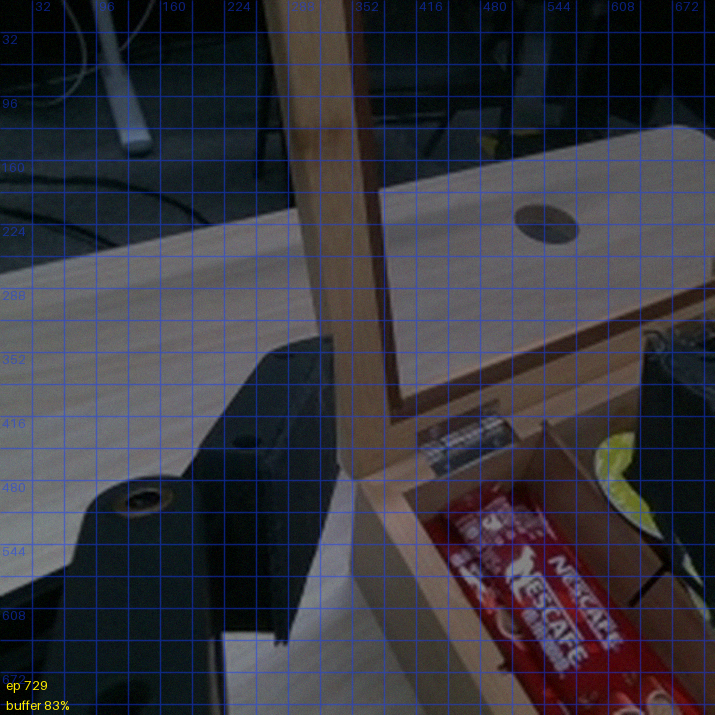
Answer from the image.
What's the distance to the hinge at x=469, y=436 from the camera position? 25.3 cm from the camera.
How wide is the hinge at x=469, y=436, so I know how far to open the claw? 1.8 cm
